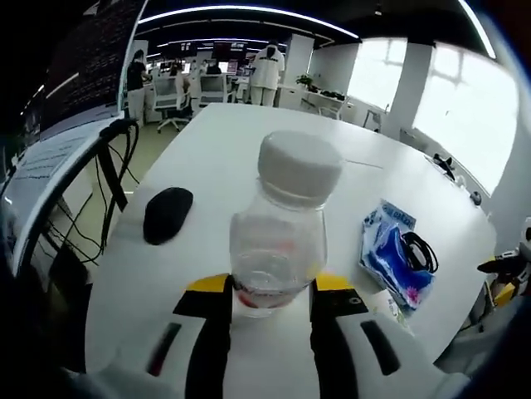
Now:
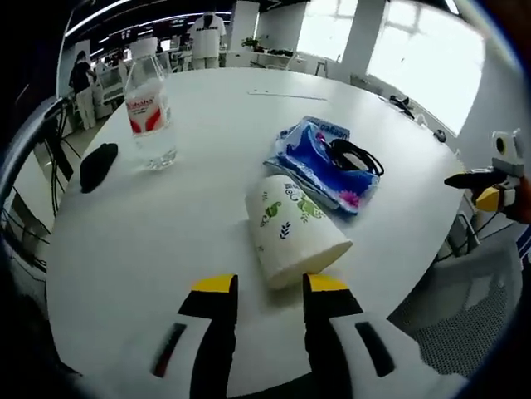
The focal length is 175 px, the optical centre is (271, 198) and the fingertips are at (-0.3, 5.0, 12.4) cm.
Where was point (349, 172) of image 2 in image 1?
[417, 272]
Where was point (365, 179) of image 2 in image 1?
[426, 279]
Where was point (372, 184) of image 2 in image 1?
[431, 283]
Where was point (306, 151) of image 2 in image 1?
[389, 250]
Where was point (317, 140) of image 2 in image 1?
[399, 240]
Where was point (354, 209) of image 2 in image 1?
[414, 305]
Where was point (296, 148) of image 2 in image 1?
[383, 247]
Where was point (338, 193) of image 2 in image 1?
[405, 290]
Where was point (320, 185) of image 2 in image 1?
[397, 285]
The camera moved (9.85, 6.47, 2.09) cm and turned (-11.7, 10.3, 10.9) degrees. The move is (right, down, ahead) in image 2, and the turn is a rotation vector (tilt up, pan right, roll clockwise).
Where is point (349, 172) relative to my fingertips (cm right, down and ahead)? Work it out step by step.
Same point in image 1: (417, 272)
Lens distortion: too large to triangulate
Depth by eye ~ 21.2 cm
Right of the camera ~ 10.3 cm
Down from the camera ~ -3.4 cm
From the fingertips = (right, down, depth) - fingertips = (10.3, -3.4, 21.2) - (-0.3, 5.0, 12.4) = (10.6, -8.4, 8.8) cm
Between the fingers? no
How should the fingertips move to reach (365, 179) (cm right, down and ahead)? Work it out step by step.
Same point in image 1: (426, 279)
Lens distortion: too large to triangulate
Depth by eye ~ 20.4 cm
Right of the camera ~ 12.3 cm
Down from the camera ~ -2.4 cm
From the fingertips = (right, down, depth) - fingertips = (12.3, -2.4, 20.4) - (-0.3, 5.0, 12.4) = (12.6, -7.4, 8.0) cm
Between the fingers? no
